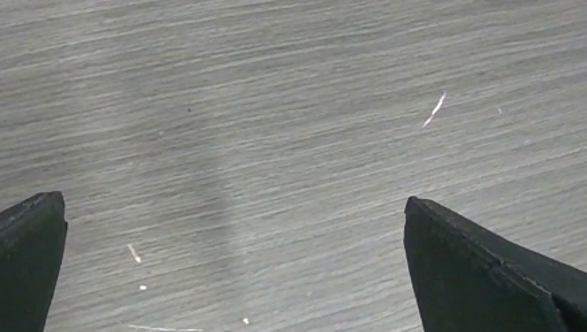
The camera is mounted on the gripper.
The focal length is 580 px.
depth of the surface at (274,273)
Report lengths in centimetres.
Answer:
The camera is 30.8 cm from the surface at (274,273).
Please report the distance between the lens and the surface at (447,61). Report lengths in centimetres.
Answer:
34.8 cm, roughly.
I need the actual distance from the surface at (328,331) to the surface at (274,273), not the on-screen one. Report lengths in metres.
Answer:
Close to 0.042 m.
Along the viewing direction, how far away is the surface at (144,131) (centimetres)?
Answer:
It's 29.6 cm away.
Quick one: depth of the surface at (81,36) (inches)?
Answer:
It's about 11.5 in away.
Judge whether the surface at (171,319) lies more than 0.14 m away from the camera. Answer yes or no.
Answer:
yes
